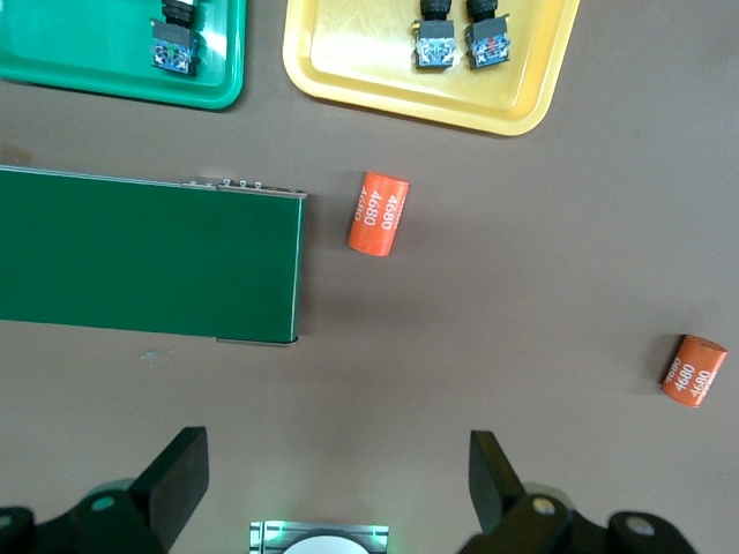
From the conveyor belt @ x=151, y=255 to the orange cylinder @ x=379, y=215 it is 0.225 m.
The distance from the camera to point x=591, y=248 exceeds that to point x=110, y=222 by 0.107 m.
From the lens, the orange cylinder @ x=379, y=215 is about 0.459 m away.
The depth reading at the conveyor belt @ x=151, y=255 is 0.427 m.
